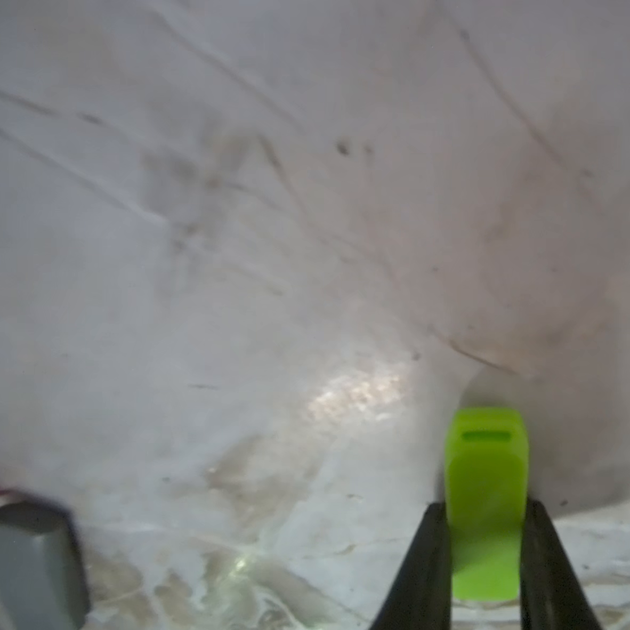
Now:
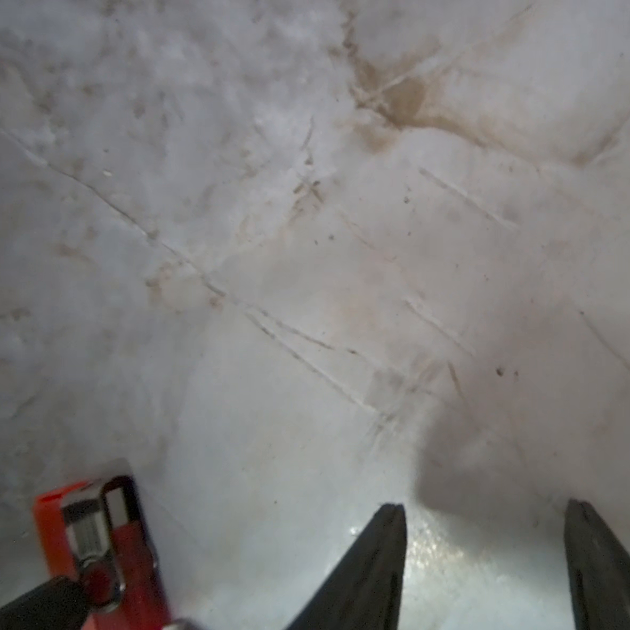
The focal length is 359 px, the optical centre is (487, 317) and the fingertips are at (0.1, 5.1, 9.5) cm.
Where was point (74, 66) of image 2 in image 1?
out of view
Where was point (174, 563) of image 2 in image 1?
out of view
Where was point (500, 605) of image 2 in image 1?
[384, 442]
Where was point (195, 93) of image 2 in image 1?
out of view
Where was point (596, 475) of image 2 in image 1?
[490, 292]
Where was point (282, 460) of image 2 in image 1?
[51, 300]
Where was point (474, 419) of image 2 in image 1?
[316, 226]
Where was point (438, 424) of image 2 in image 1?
[265, 236]
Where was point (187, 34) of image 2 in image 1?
out of view
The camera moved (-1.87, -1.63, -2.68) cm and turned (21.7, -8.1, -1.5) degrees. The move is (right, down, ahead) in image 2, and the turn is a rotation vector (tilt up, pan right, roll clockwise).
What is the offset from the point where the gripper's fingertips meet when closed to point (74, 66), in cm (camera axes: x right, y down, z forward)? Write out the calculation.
Same point in image 1: out of view, so can't triangulate
Depth by eye ≈ 11.8 cm
Right of the camera ≈ -13.6 cm
Down from the camera ≈ -7.7 cm
Offset = (right, down, depth) - fingertips = (-13.6, -7.7, 11.8) - (0.1, 5.1, 9.5) = (-13.7, -12.8, 2.3) cm
Between the fingers? no
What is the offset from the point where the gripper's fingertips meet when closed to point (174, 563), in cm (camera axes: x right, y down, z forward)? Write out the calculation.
Same point in image 1: out of view, so can't triangulate
Depth by eye ≈ 12.1 cm
Right of the camera ≈ -10.6 cm
Down from the camera ≈ 7.8 cm
Offset = (right, down, depth) - fingertips = (-10.6, 7.8, 12.1) - (0.1, 5.1, 9.5) = (-10.7, 2.7, 2.6) cm
Between the fingers? no
